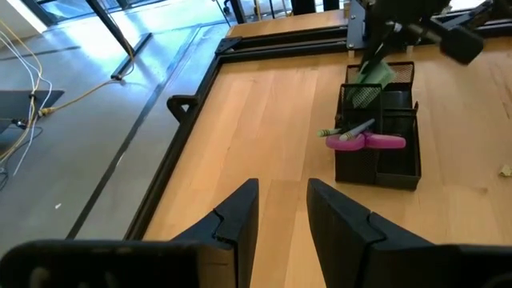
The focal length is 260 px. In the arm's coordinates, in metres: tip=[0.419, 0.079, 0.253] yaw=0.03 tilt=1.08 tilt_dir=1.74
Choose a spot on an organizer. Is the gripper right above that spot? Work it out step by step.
Organizer: at (386, 168)
Spot straight below the gripper: below the image
Error right in the image ≈ 0.111 m
Error up in the image ≈ 0.156 m
Image right, in the arm's axes = (cos(yaw), sin(yaw)) = (cos(0.03), sin(0.03)) = (1.000, 0.030)
Image up, in the arm's axes = (-sin(yaw), cos(yaw)) = (-0.030, 1.000)
Move = error right · image right + error up · image up = 0.111 · (1.000, 0.030) + 0.156 · (-0.030, 1.000) = (0.106, 0.159) m
Goal = tip + move = (0.419, 0.079) + (0.106, 0.159) = (0.525, 0.238) m
Length of the move = √(0.106² + 0.159²) = 0.191 m
Lined up (within 0.02 m)? 0.191 ≥ 0.02, so no
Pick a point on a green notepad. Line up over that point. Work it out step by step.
Green notepad: at (381, 76)
Spot straight below the gripper: below the image
Error right in the image ≈ 0.126 m
Error up in the image ≈ 0.251 m
Image right, in the arm's axes = (cos(yaw), sin(yaw)) = (cos(0.03), sin(0.03)) = (1.000, 0.030)
Image up, in the arm's axes = (-sin(yaw), cos(yaw)) = (-0.030, 1.000)
Move = error right · image right + error up · image up = 0.126 · (1.000, 0.030) + 0.251 · (-0.030, 1.000) = (0.118, 0.255) m
Goal = tip + move = (0.419, 0.079) + (0.118, 0.255) = (0.537, 0.334) m
Length of the move = √(0.118² + 0.255²) = 0.281 m
Lined up already (within 0.02 m)? 0.281 ≥ 0.02, so no
